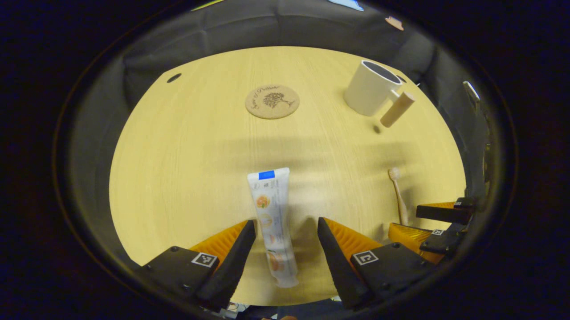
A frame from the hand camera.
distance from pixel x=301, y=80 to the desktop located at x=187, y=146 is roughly 0.291 metres
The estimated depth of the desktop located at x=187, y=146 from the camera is 0.207 metres.
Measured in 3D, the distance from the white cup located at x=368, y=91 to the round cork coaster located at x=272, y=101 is 0.184 metres.
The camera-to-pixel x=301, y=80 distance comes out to 0.283 metres.
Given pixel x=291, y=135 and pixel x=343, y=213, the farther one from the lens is pixel x=291, y=135.
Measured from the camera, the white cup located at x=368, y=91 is 0.194 metres away.
